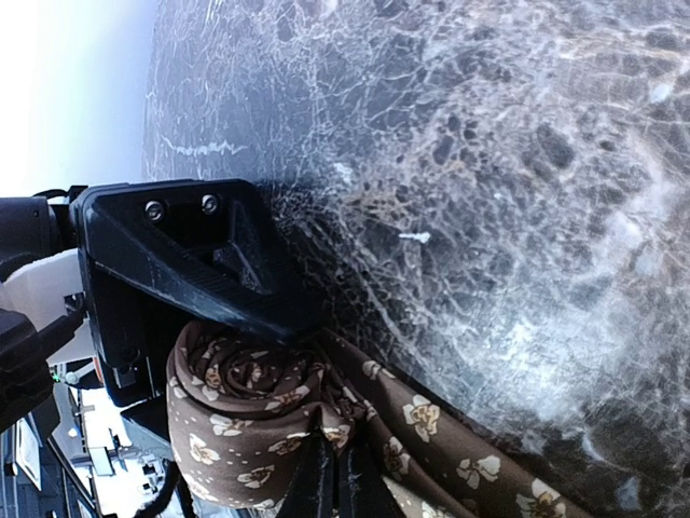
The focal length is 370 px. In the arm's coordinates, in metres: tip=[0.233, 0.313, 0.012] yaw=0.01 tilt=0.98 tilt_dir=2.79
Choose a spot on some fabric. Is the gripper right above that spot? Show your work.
Fabric: pixel (248, 398)
Going straight down, the gripper lands at: (336, 447)
Offset right in the picture ~ -0.008 m
Offset up in the picture ~ 0.018 m
Picture right, in the arm's axes = (cos(yaw), sin(yaw)) = (cos(0.01), sin(0.01)) = (1.000, 0.010)
Picture up, in the arm's axes = (-sin(yaw), cos(yaw)) = (-0.010, 1.000)
Move = offset right * picture right + offset up * picture up = -0.008 * (1.000, 0.010) + 0.018 * (-0.010, 1.000) = (-0.008, 0.018) m
Goal = tip + move = (0.233, 0.313) + (-0.008, 0.018) = (0.225, 0.331) m
Distance to move = sqrt((-0.008)**2 + 0.018**2) = 0.01970 m
Lined up (within 0.02 m)? 0.01970 < 0.02, so yes
